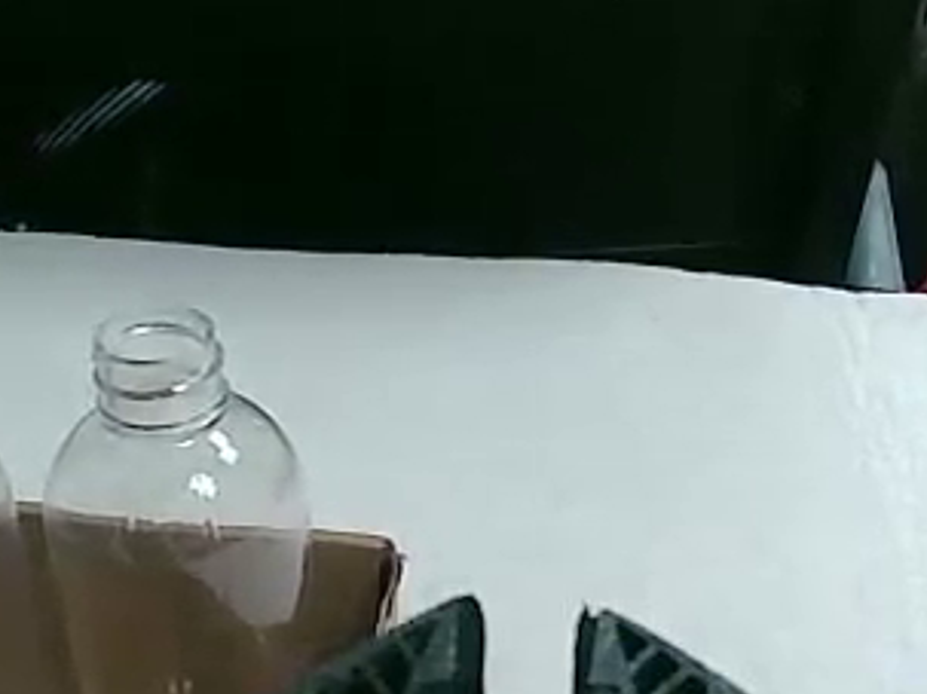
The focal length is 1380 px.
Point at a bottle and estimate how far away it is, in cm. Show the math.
Pixel: (178, 521)
Opposite edges: (56, 571), (307, 517)
Size in the image = √((307 - 56)² + (571 - 517)²) = 257 px
Physical size ≈ 4.1 cm
Depth = focal length · physical size / size in the image = 1380 · 4.1 / 257 = 22.0 cm
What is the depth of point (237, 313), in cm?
44.8
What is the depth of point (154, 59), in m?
0.645
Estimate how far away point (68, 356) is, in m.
0.420
